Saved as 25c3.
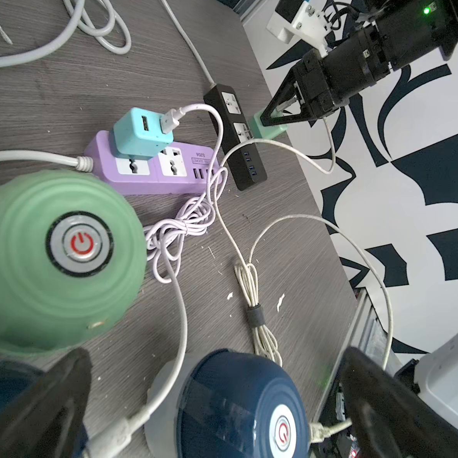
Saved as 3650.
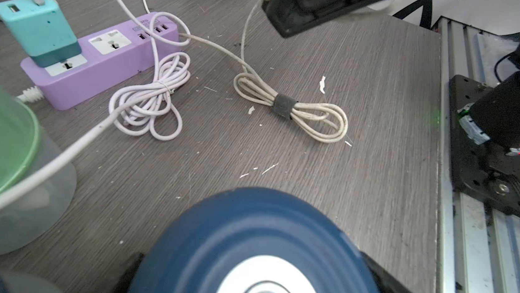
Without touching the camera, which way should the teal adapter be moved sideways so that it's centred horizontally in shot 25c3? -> right
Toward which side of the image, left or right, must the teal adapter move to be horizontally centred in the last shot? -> right
